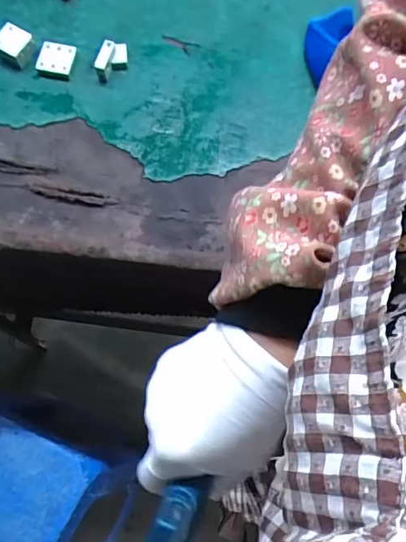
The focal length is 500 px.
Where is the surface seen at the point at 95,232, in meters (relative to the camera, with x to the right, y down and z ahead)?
(-0.117, -0.041, 0.567)

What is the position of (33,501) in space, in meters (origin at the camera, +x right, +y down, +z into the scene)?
(-0.256, 0.347, 0.739)

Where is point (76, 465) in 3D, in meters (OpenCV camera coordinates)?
(-0.196, 0.299, 0.758)

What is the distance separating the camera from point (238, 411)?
25.8 centimetres

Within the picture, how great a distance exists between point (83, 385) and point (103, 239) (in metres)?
0.725

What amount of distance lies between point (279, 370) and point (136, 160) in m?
0.408

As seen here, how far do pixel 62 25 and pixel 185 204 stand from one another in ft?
0.931

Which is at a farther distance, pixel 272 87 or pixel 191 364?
pixel 272 87

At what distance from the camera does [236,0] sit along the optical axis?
2.249 ft

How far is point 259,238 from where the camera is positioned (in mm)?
265

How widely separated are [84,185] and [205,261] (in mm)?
163

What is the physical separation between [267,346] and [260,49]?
0.506 m

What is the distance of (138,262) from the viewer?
0.558 metres

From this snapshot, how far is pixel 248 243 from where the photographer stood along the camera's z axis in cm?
26.4

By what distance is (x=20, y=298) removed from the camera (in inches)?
27.09

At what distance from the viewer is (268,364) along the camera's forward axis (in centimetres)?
25.8

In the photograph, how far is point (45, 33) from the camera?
0.657 meters

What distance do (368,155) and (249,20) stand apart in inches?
19.36

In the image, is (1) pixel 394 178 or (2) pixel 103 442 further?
(2) pixel 103 442

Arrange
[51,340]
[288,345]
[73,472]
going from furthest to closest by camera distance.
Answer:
[51,340] → [73,472] → [288,345]

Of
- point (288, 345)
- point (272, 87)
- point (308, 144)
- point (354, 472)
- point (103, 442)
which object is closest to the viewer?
point (354, 472)

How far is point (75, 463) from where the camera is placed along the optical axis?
759 millimetres

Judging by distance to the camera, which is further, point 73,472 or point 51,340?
point 51,340
